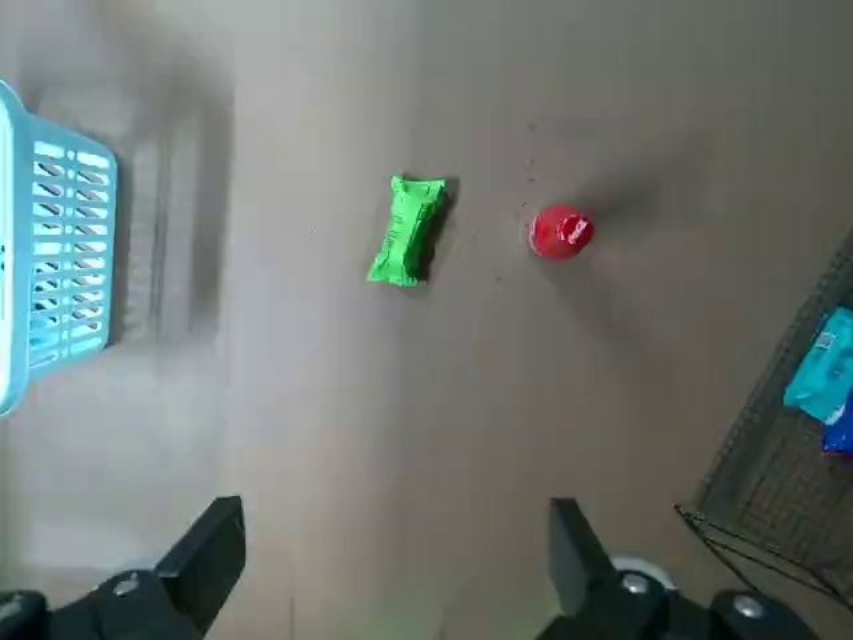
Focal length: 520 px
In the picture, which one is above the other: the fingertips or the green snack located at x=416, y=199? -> the green snack located at x=416, y=199
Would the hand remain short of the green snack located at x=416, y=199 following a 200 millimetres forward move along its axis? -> yes
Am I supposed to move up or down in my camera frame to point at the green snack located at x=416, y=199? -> up
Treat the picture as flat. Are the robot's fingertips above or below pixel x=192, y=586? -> above
